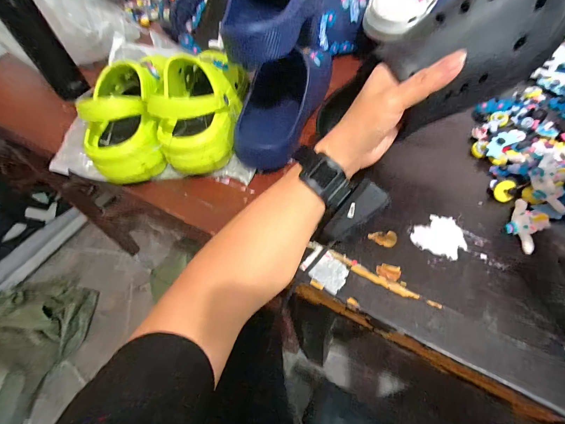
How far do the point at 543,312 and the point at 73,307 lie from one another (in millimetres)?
1440

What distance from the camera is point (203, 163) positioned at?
15.19 inches

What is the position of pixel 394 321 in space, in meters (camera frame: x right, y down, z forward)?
(0.110, 0.108, 0.268)

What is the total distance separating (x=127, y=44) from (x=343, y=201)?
0.52 meters

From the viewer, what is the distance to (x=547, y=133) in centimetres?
37.3

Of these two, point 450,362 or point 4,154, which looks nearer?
point 450,362

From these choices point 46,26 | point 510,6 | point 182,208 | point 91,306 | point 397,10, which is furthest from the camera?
point 91,306

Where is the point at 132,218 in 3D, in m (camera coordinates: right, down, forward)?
(-0.688, 0.029, 1.290)

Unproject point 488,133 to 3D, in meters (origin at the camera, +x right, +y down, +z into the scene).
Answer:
(0.305, -0.116, 0.396)

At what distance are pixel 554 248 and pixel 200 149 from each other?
16.94 inches

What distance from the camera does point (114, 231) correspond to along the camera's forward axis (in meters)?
1.23

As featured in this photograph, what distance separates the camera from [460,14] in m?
0.25

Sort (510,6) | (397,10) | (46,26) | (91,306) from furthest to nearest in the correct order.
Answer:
(91,306) → (46,26) → (397,10) → (510,6)

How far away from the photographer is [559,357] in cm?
23.4

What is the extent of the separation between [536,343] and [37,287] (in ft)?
5.27

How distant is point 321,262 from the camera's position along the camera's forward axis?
0.31 metres

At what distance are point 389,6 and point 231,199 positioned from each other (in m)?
0.44

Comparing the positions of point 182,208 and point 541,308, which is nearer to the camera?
point 541,308

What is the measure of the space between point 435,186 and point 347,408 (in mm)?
475

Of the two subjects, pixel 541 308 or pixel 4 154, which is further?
pixel 4 154

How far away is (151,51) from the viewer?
0.56 metres

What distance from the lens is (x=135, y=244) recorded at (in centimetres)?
133.6

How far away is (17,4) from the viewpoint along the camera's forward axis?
496 millimetres
